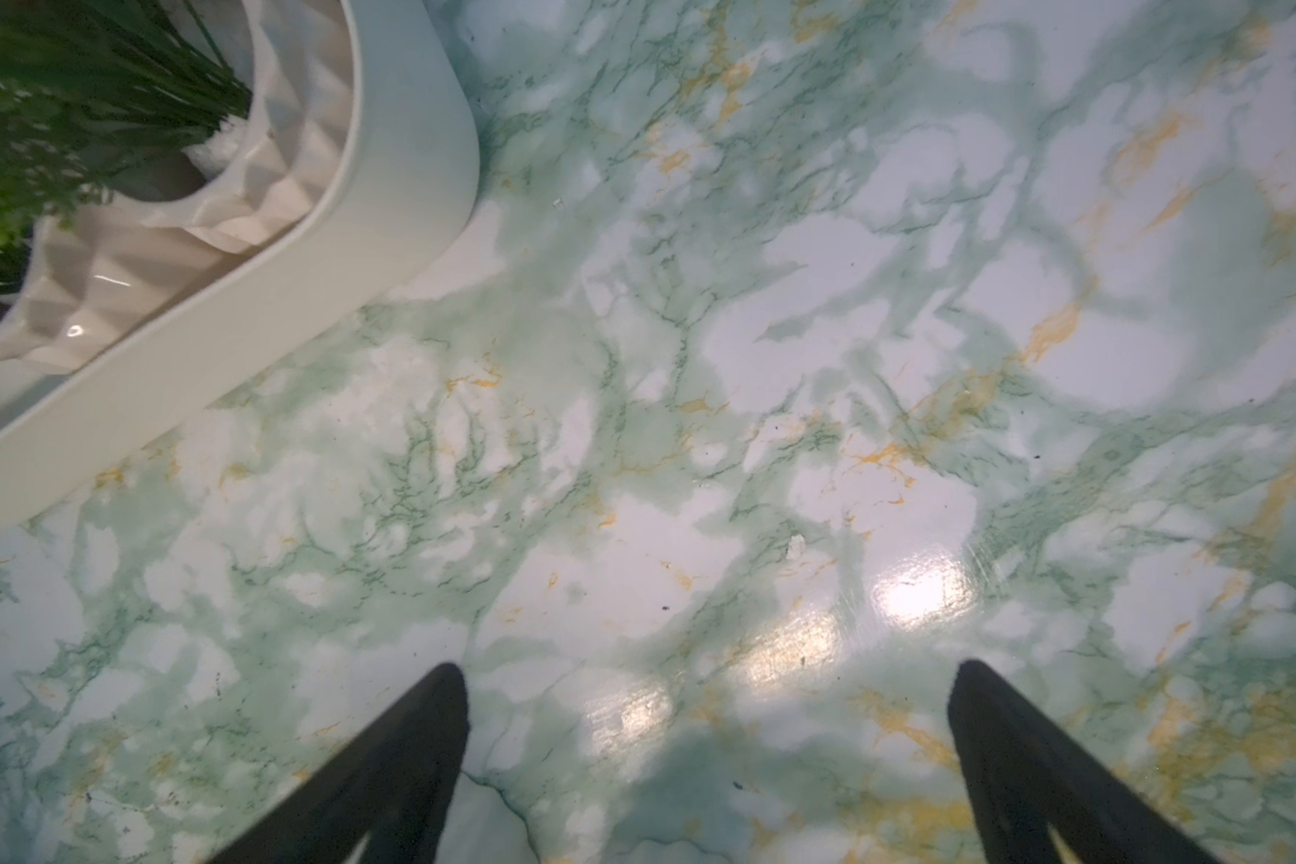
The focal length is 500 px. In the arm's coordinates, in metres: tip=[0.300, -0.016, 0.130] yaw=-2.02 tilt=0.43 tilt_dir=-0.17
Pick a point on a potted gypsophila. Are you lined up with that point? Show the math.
Potted gypsophila: pixel (116, 67)
Going straight down, the gripper lands at: (727, 521)
Gap right in the image ≈ -0.147 m
Gap up in the image ≈ 0.126 m
Image right, in the arm's axes = (cos(yaw), sin(yaw)) = (cos(-2.02), sin(-2.02)) = (-0.434, -0.901)
Image up, in the arm's axes = (-sin(yaw), cos(yaw)) = (0.901, -0.434)
Move = gap right * image right + gap up * image up = -0.147 * (-0.434, -0.901) + 0.126 * (0.901, -0.434) = (0.177, 0.078) m
Target = tip + move = (0.300, -0.016) + (0.177, 0.078) = (0.477, 0.062) m
Distance to move = sqrt(0.177^2 + 0.078^2) = 0.193 m
Lined up (within 0.02 m)? 0.193 >= 0.02, so no
